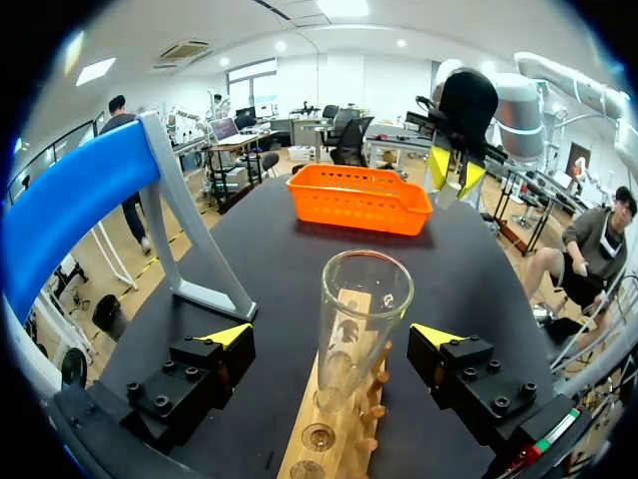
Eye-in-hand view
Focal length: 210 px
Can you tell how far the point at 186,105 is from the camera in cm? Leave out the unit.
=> 360.1
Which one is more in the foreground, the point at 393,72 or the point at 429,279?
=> point at 429,279
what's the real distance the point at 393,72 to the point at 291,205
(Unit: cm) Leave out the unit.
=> 507.5
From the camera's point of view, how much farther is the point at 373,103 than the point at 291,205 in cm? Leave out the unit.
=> 353.1
